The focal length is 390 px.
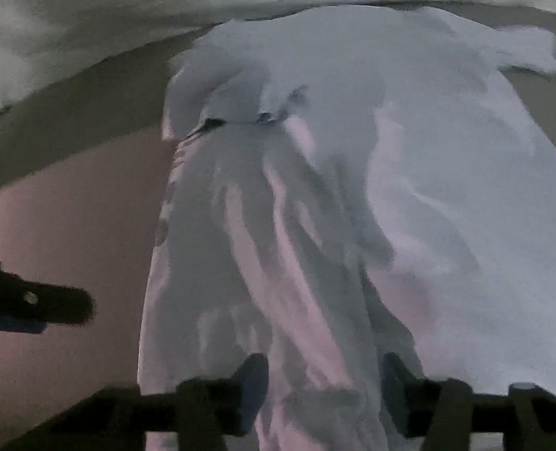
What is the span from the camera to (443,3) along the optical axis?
0.540 m

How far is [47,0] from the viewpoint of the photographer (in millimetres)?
508

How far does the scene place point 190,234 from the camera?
0.968 ft

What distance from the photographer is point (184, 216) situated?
31.1 centimetres

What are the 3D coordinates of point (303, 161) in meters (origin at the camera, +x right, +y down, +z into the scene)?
(0.020, -0.052, 0.313)

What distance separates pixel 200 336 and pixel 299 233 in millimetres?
93

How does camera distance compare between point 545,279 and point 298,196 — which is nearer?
point 545,279

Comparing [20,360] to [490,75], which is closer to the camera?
[20,360]

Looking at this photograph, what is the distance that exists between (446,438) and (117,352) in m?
0.241

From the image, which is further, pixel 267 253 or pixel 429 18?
pixel 429 18

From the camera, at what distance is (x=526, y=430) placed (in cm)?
5.8

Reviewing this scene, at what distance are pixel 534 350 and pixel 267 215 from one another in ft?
0.654

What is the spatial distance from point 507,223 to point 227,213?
0.205 meters

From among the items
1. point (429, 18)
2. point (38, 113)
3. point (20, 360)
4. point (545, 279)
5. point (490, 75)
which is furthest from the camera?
point (38, 113)

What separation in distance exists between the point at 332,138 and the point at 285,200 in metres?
0.076

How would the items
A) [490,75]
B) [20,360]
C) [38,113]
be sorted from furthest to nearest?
1. [38,113]
2. [490,75]
3. [20,360]

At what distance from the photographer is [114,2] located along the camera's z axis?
1.736 ft

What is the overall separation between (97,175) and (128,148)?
0.047 m

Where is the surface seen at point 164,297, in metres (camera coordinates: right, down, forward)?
(-0.080, 0.048, 0.263)

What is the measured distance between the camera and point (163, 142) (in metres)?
0.411

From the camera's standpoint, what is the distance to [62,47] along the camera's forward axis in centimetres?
59.4

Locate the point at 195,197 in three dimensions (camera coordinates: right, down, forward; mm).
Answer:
(-69, -24, 323)

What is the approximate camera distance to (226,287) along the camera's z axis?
256mm
